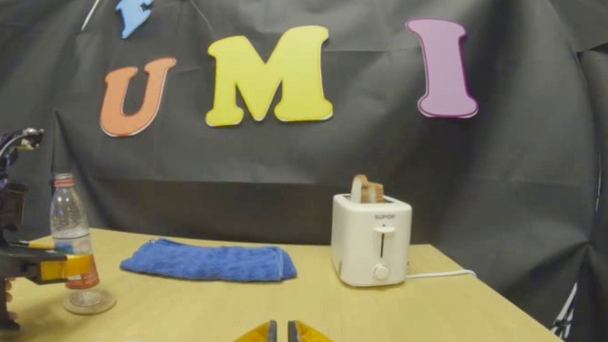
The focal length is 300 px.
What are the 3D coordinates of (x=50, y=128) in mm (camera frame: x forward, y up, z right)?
(1071, 318, -1237)

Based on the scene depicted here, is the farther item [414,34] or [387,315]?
[414,34]

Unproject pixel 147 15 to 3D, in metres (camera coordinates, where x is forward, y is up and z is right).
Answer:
(1.025, 0.825, -0.657)

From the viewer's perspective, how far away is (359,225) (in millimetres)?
495

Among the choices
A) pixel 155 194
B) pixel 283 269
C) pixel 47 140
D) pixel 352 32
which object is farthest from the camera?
pixel 47 140

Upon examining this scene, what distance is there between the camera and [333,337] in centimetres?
31.8

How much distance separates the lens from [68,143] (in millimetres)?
1061

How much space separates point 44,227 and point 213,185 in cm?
104.6

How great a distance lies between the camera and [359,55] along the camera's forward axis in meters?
0.750

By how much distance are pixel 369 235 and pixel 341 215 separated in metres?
0.094

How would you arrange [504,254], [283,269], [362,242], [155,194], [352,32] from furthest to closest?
1. [155,194]
2. [352,32]
3. [504,254]
4. [283,269]
5. [362,242]

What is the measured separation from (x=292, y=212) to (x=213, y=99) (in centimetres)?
46.2

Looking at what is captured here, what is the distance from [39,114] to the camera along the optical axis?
1005mm

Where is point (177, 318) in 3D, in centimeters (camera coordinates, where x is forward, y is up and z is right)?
(34.3, -22.9, -17.7)

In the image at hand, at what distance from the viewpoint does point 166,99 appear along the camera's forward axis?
3.067ft

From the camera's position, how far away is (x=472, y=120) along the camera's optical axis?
2.209 feet

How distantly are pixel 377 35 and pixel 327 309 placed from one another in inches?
30.15

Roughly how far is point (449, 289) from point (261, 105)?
69.7 centimetres

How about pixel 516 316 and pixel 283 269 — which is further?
pixel 283 269

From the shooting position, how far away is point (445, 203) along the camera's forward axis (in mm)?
709

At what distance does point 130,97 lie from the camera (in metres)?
0.988

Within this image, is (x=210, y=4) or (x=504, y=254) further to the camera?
(x=210, y=4)

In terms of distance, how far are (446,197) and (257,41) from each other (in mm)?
742
